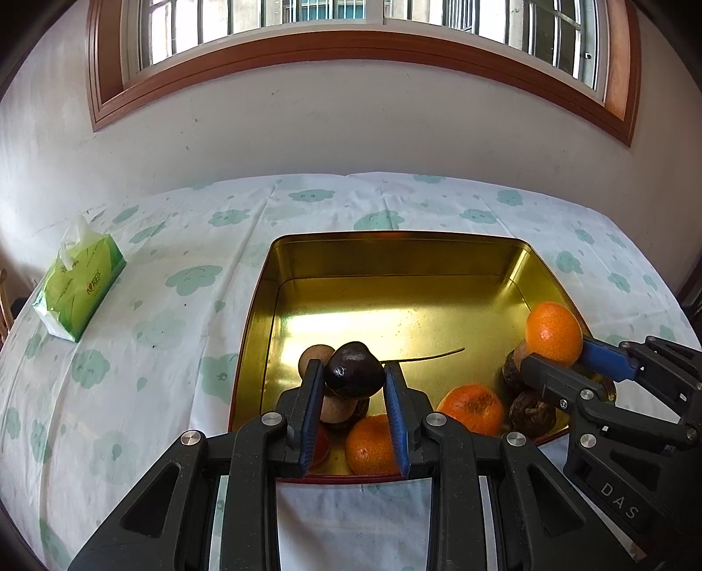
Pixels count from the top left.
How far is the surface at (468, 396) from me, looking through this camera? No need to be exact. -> around 0.14 metres
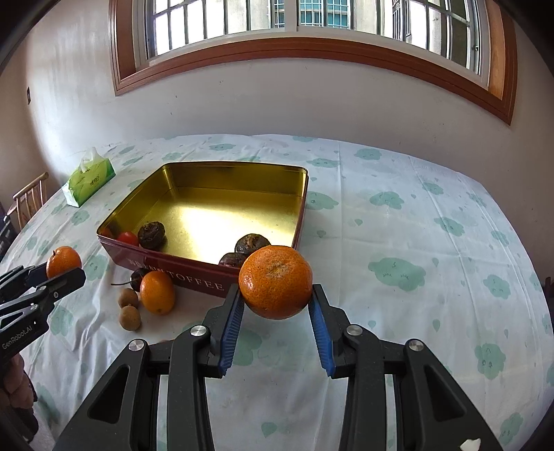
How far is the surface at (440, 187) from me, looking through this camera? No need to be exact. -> around 0.35 metres
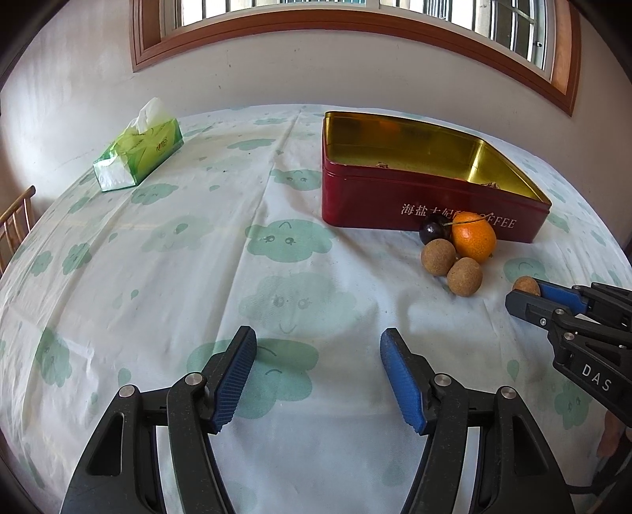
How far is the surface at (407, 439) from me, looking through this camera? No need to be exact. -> around 0.09 metres
